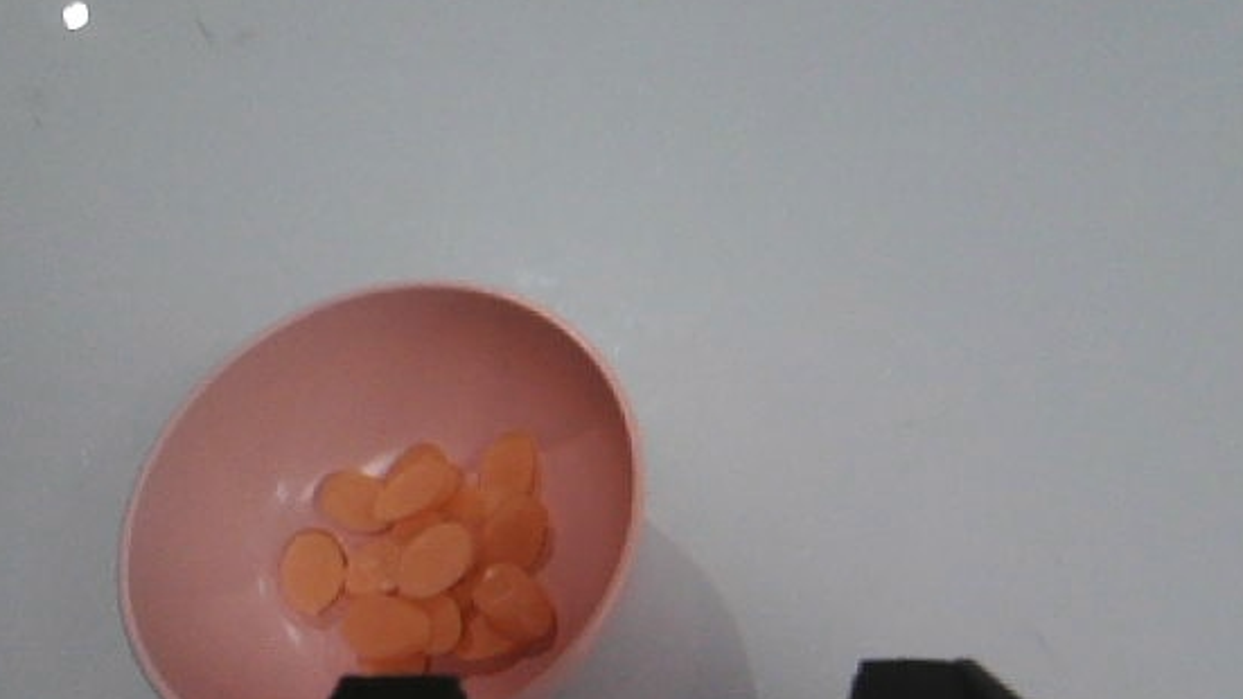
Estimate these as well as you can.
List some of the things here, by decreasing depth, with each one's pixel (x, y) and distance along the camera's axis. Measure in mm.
orange carrot slice: [348, 497]; 332 mm
orange carrot slice: [508, 463]; 329 mm
orange carrot slice: [312, 564]; 325 mm
orange carrot slice: [420, 485]; 324 mm
orange carrot slice: [468, 503]; 323 mm
orange carrot slice: [373, 564]; 322 mm
orange carrot slice: [407, 528]; 320 mm
orange carrot slice: [517, 531]; 317 mm
orange carrot slice: [441, 555]; 310 mm
orange carrot slice: [375, 625]; 307 mm
orange carrot slice: [506, 596]; 305 mm
orange carrot slice: [445, 616]; 305 mm
orange carrot slice: [479, 641]; 302 mm
orange carrot slice: [413, 666]; 301 mm

